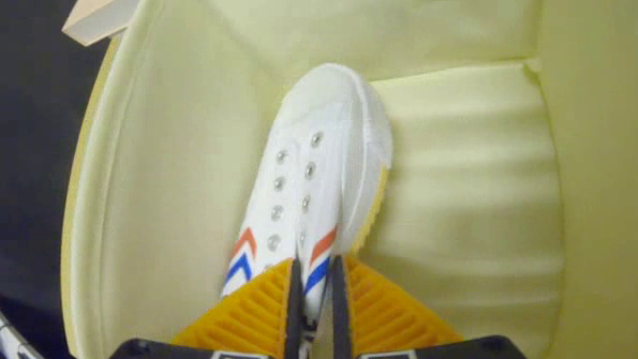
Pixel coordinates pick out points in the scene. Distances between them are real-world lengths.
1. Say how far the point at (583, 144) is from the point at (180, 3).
About 22.0 cm.
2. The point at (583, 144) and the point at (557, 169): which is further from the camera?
The more distant is the point at (557, 169).
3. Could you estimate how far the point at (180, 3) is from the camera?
Close to 14.1 cm.
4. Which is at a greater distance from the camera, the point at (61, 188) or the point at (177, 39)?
That would be the point at (61, 188).
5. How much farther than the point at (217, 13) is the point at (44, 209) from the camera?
48.9 cm, approximately.
